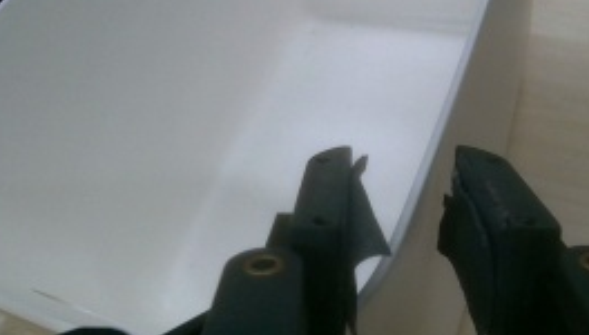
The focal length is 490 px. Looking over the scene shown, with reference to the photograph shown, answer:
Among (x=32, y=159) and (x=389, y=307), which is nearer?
(x=389, y=307)

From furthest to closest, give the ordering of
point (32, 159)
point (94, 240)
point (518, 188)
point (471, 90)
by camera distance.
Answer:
1. point (94, 240)
2. point (32, 159)
3. point (471, 90)
4. point (518, 188)

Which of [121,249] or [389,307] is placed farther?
[121,249]

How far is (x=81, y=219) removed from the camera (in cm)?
25.0

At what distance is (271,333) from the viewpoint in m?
0.058

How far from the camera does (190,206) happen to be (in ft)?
0.946

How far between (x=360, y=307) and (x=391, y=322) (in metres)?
0.022

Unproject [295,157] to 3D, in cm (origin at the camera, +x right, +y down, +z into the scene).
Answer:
(0.2, -0.6, 28.8)

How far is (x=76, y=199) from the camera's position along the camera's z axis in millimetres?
247

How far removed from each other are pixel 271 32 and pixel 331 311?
0.894ft

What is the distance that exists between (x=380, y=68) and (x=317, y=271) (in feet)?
0.802

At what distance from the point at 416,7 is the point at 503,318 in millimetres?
263

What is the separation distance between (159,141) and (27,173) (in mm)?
66

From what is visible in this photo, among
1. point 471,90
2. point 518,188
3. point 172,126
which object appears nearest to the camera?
point 518,188

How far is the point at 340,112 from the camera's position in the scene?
29.4 centimetres

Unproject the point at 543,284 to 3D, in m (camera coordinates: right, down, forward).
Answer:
(0.037, 0.018, 0.069)

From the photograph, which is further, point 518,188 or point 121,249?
point 121,249

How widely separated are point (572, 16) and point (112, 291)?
0.997ft

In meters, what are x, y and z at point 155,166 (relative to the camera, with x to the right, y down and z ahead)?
(-0.074, -0.001, 0.276)

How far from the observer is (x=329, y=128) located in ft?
0.953

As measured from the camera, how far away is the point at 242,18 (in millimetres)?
305

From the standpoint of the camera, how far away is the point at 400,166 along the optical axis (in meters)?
0.263

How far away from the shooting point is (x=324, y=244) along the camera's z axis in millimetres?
75
